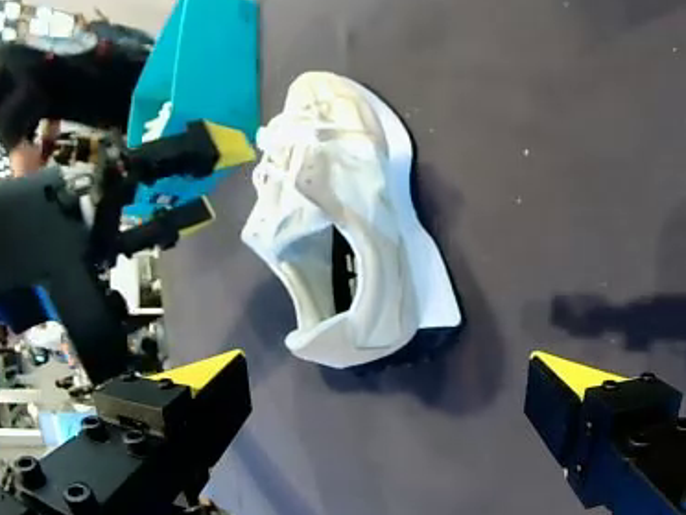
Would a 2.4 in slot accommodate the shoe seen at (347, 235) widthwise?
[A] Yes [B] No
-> B
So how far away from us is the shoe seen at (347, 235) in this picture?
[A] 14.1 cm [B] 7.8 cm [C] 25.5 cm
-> C
